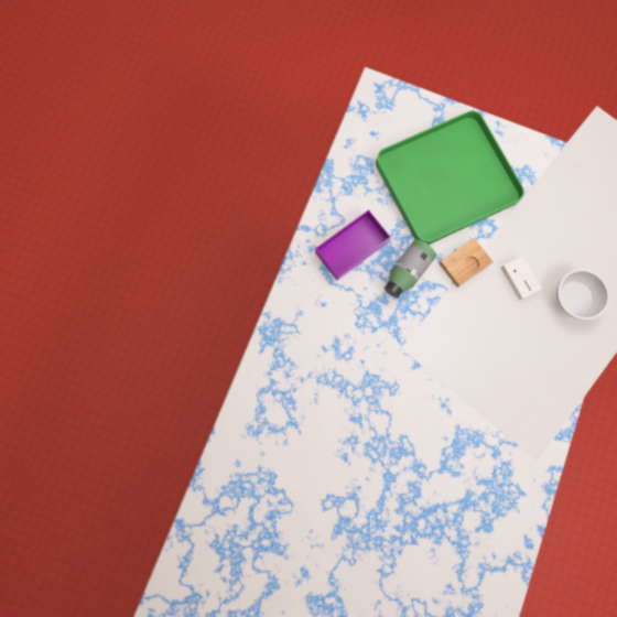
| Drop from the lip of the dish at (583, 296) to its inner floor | 2.8 centimetres |
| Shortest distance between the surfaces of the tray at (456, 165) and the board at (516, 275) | 8.8 centimetres |
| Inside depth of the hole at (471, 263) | 0.7 centimetres |
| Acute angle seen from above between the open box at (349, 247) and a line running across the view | 37 deg |
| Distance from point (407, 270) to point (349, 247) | 11.3 centimetres |
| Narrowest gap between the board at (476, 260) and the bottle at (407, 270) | 1.1 centimetres |
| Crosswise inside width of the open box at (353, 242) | 5.9 centimetres |
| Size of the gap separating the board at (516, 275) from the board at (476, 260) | 1.8 centimetres |
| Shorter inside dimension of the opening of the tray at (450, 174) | 18.0 centimetres |
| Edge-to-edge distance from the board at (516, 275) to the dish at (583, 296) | 2.2 centimetres |
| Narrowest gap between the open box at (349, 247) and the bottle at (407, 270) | 3.2 centimetres |
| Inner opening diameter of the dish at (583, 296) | 7.9 centimetres |
